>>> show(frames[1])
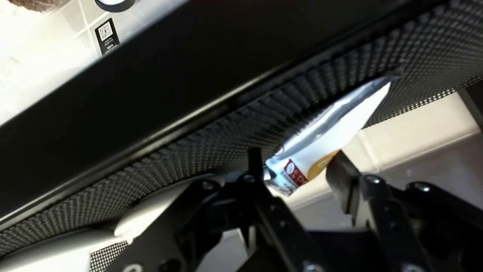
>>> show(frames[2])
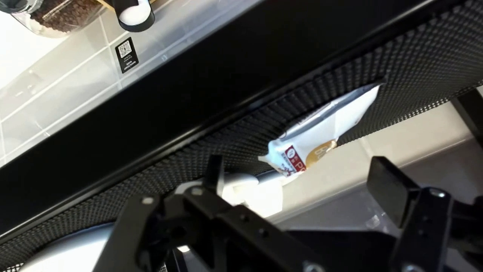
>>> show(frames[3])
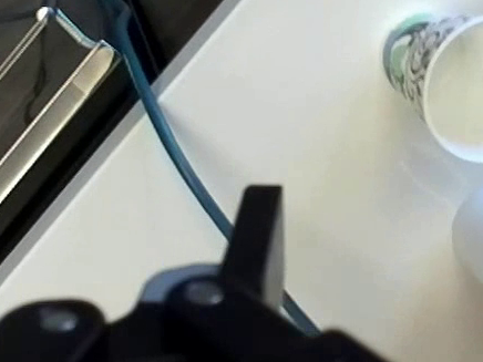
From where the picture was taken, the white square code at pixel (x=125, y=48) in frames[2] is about sixty-four centimetres away.
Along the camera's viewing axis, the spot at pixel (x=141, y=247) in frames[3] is fifty-six centimetres out.
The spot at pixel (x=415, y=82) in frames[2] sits twenty-three centimetres from the camera.
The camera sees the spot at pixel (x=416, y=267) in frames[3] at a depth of sixty-one centimetres.
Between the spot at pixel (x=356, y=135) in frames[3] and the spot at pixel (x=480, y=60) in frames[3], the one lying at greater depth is the spot at pixel (x=356, y=135) in frames[3].
